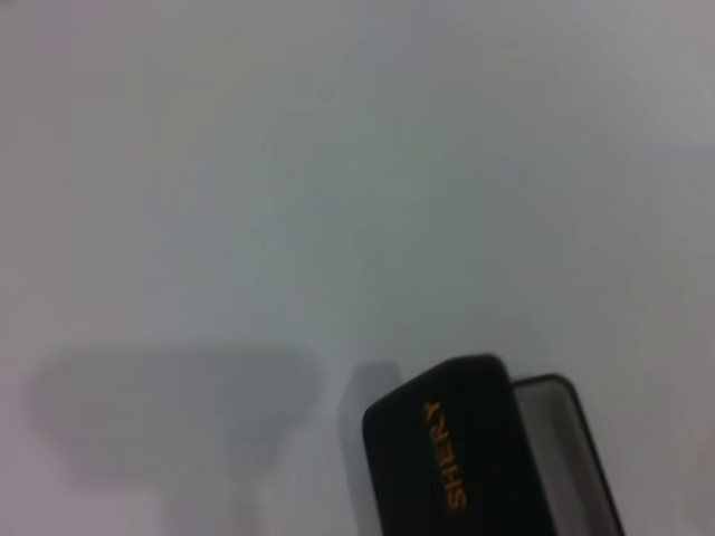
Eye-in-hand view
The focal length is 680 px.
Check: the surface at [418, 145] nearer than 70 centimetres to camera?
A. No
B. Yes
B
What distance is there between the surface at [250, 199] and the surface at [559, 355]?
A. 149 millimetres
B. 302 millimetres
A
